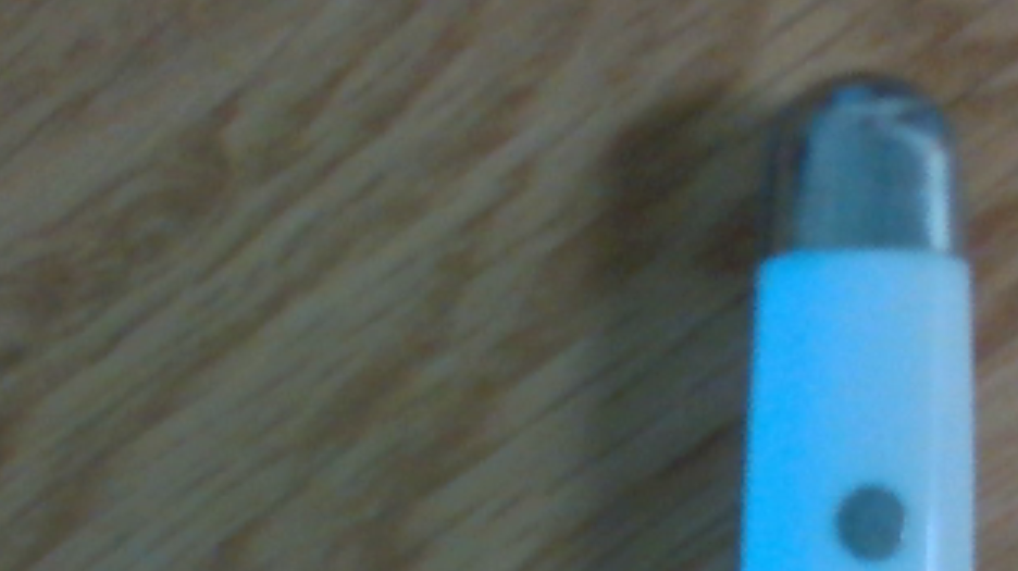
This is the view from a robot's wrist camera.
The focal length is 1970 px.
Prompt: Planning a pinch grasp on the metal end cap: how wide is it?
Response: 1.2 cm

